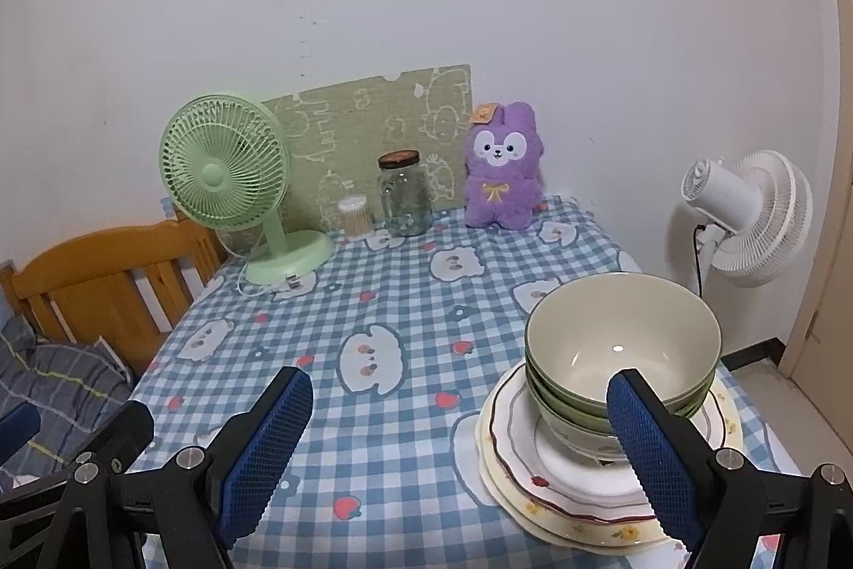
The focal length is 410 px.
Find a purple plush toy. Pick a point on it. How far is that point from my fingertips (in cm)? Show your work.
Where the fingertips would meet: at (462, 374), depth ~ 12.9 cm
Purple plush toy: at (504, 151), depth ~ 66.9 cm
Ahead = object depth - fingertip depth = 66.9 - 12.9 = 54.0 cm
Right of the fingertips ~ 7.5 cm
Down from the fingertips ~ -22.2 cm
Straight-line distance = sqrt(ahead**2 + right**2 + down**2) = sqrt(54.0**2 + 7.5**2 + (-22.2)**2) = 58.9 cm
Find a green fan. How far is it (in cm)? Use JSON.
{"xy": [224, 154], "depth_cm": 48.4}
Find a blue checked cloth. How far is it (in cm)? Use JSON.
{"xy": [382, 556], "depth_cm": 23.9}
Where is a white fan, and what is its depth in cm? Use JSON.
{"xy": [759, 202], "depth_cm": 63.2}
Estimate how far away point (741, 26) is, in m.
0.661
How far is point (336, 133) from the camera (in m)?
0.714
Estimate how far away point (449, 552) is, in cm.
24.0
